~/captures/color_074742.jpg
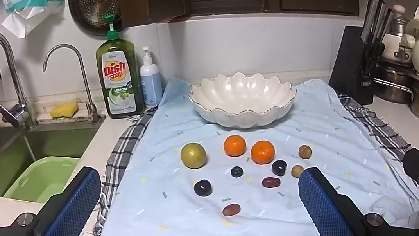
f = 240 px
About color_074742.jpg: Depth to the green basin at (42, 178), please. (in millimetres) about 662mm
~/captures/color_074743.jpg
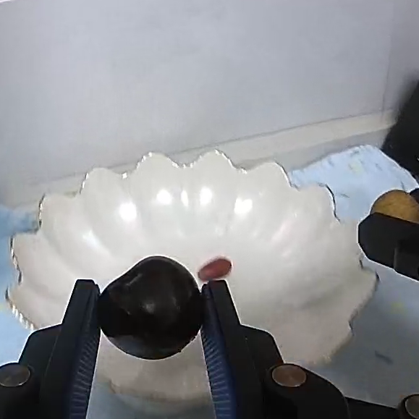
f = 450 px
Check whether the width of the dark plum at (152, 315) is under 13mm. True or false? false
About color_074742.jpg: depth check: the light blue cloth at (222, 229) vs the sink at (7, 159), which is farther the sink
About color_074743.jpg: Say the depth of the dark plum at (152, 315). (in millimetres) about 110mm
